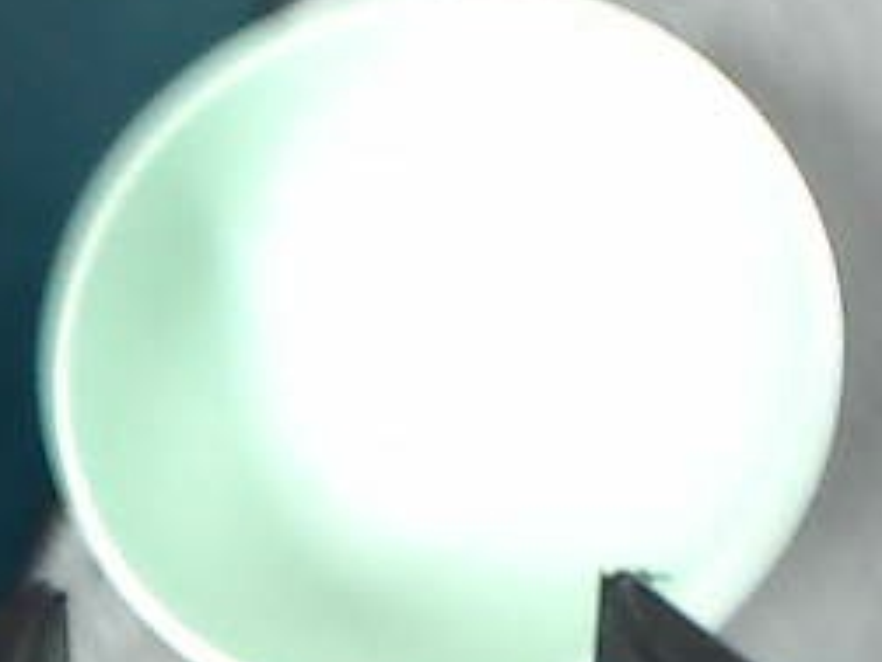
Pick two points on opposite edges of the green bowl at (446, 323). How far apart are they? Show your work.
Physical span ~ 13.6 cm
Opposite edges: (99, 563), (777, 142)
Apparent span = sqrt((777 - 99)**2 + (563 - 142)**2) = 798 px
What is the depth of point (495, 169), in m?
0.338
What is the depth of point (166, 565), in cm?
27.8
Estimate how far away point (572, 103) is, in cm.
31.5
